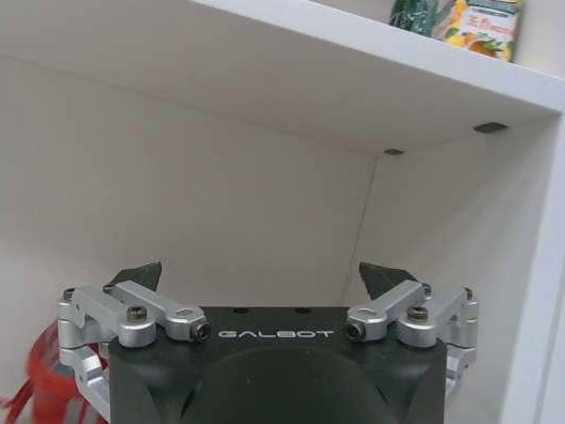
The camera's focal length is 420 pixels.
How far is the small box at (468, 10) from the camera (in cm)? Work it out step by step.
Physical size ≈ 4.9 cm
Edge pixels: (439, 4), (516, 20)
Size in pixels = √((516 − 439)² + (20 − 4)²) = 79 px
Depth = focal length × physical size / size in pixels = 420 × 4.9 / 79 = 26.1 cm
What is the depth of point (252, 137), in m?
0.437
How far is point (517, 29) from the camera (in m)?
0.268
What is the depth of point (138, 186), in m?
0.424
